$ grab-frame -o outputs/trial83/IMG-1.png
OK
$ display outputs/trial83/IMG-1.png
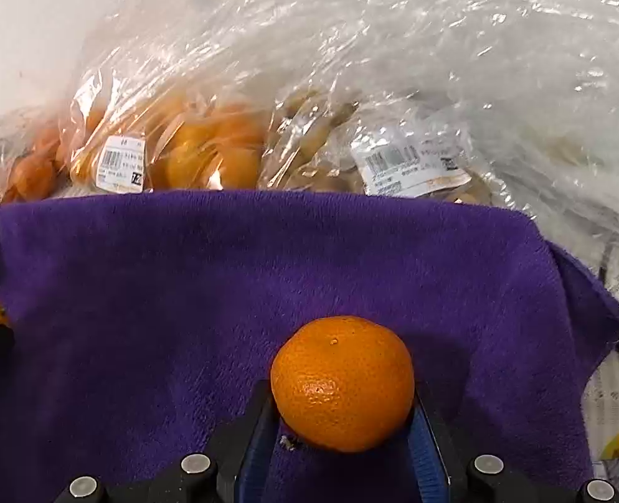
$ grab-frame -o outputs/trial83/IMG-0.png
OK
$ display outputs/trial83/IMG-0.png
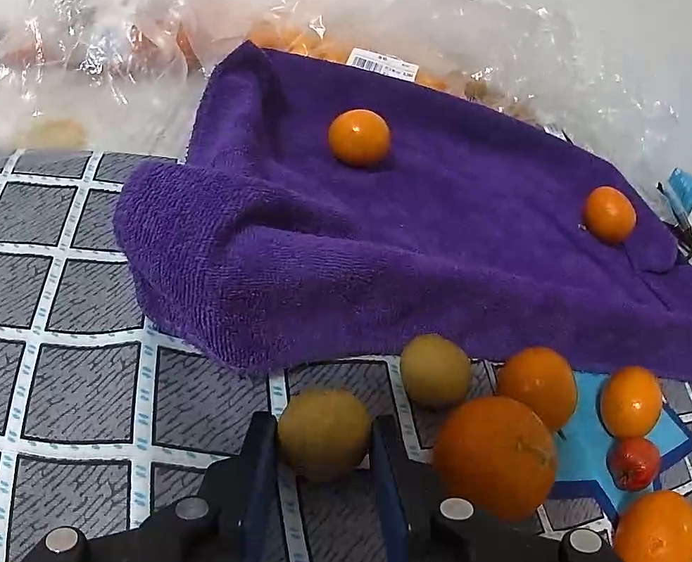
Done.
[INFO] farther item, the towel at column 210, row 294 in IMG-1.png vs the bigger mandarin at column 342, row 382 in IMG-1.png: the towel
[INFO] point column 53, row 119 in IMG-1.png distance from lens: 27.5 centimeters
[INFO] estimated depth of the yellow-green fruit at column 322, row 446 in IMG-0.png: 10.4 centimeters
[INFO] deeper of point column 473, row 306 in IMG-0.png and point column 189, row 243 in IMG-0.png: point column 473, row 306 in IMG-0.png
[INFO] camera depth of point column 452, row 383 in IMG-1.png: 12.2 centimeters
